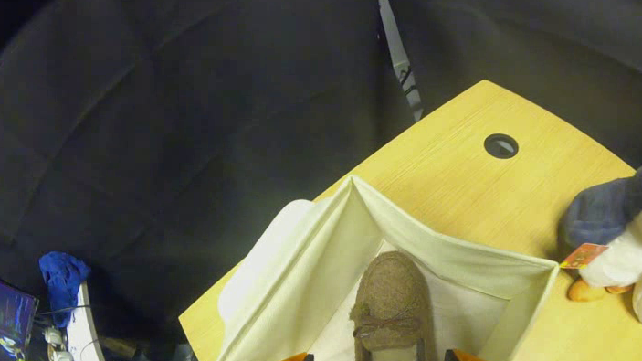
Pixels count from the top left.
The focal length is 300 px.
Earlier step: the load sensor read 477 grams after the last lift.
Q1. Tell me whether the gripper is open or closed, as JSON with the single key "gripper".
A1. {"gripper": "open"}

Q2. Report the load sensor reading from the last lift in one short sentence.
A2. The load sensor read 477 grams.

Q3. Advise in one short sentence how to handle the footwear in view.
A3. Grip the slipper gently by its sides so its soft material isn't crushed.

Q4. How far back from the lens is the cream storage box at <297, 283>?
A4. 247 mm

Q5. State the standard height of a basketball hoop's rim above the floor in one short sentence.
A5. A standard basketball rim is 10 feet, or about 3.05 metres, above the floor.

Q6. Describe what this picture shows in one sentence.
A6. A brown slipper with a bow lies in a cream storage box on a light wooden desk, with a plush toy to the right and dark fabric behind.

